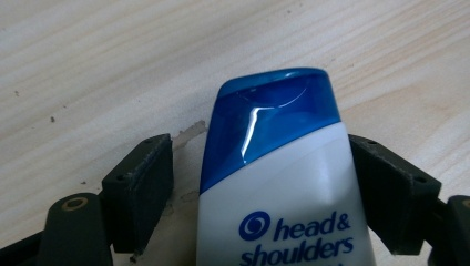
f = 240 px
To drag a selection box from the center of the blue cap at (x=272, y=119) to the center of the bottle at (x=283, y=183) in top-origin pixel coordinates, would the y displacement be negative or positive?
positive
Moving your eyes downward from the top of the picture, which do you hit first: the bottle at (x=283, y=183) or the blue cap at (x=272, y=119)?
the blue cap
